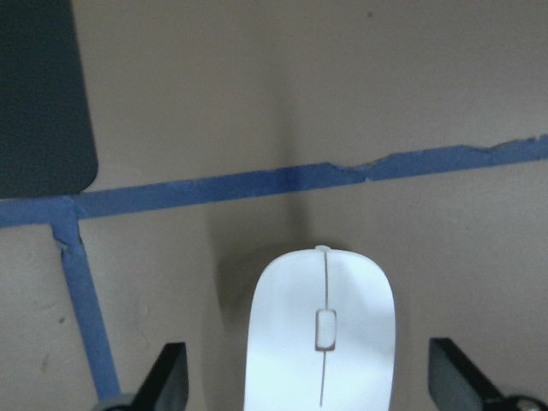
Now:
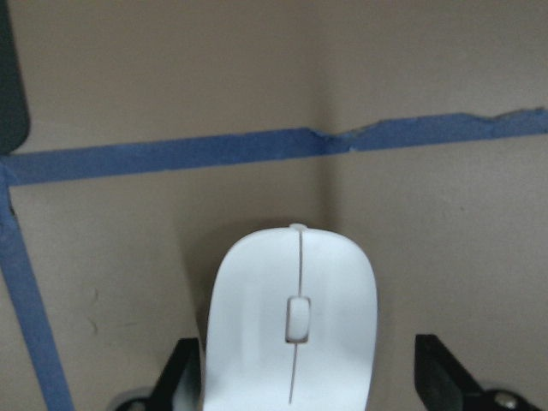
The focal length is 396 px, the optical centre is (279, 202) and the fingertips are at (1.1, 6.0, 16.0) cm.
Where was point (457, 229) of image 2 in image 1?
[464, 247]
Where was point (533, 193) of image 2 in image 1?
[531, 213]
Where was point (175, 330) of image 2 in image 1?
[216, 342]
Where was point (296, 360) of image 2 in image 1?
[325, 366]
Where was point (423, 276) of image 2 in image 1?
[435, 289]
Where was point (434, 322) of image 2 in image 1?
[447, 331]
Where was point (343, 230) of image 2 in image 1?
[362, 250]
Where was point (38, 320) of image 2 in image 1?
[99, 335]
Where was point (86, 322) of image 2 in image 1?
[139, 336]
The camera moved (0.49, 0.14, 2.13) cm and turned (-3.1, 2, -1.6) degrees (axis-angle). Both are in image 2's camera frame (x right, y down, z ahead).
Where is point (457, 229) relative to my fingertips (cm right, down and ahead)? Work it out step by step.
In image 1: (464, 247)
Lens distortion: small
Without the rotation = (464, 247) rotated by (3.1, -2, 1.6) degrees = (446, 230)
Shift in x = 446 - 457 = -11 px
Pixels from centre = 446 - 279 = 167 px
Depth = (focal length * move right - pixels from centre * move ahead) / shift = (396 * 0.49 - 167 * 2.13) / (-11) = (194.04 - 355.71) / (-11) = -161.67 / (-11) = 14.7 cm
Right of the camera = (x - centre x) * depth / focal length = (457 - 279) * 14.7 / 396 = 6.6 cm
Down from the camera = (y - centre y) * depth / focal length = (229 - 202) * 14.7 / 396 = 1.0 cm
From the fingertips = (right, down, depth) - fingertips = (6.6, 1.0, 14.7) - (1.1, 6.0, 16.0) = (5.5, -5.0, -1.3) cm
Between the fingers? no
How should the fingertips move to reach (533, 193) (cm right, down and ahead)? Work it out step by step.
In image 1: (531, 213)
Lens distortion: small
Without the rotation = (531, 213) rotated by (3.1, -2, 1.6) degrees = (512, 198)
Shift in x = 512 - 533 = -21 px
Pixels from centre = 512 - 279 = 233 px
Depth = (focal length * move right - pixels from centre * move ahead) / shift = (396 * 0.49 - 233 * 2.13) / (-21) = (194.04 - 496.29) / (-21) = -302.25 / (-21) = 14.4 cm
Right of the camera = (x - centre x) * depth / focal length = (533 - 279) * 14.4 / 396 = 9.2 cm
Down from the camera = (y - centre y) * depth / focal length = (193 - 202) * 14.4 / 396 = -0.3 cm
From the fingertips = (right, down, depth) - fingertips = (9.2, -0.3, 14.4) - (1.1, 6.0, 16.0) = (8.1, -6.3, -1.6) cm
Between the fingers? no
